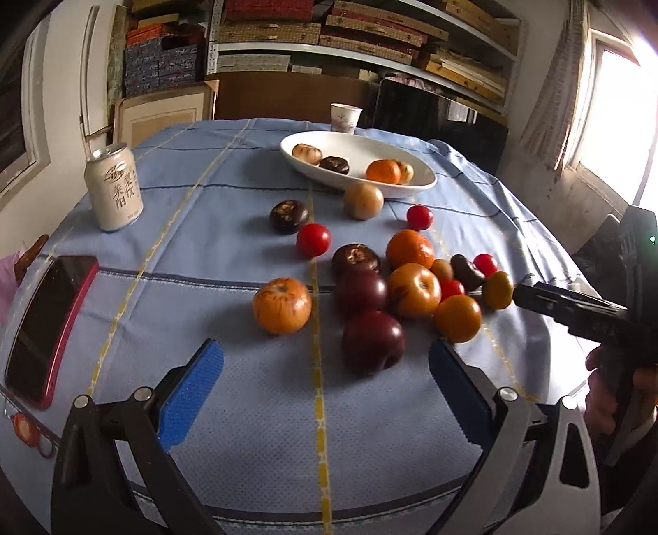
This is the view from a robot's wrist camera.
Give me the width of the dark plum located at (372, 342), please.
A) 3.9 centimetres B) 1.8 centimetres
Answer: A)
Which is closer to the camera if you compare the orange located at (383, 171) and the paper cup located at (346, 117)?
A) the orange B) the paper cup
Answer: A)
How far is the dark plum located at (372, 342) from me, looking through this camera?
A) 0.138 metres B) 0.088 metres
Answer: A)
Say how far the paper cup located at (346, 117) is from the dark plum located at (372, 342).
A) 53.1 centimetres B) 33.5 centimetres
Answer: A)
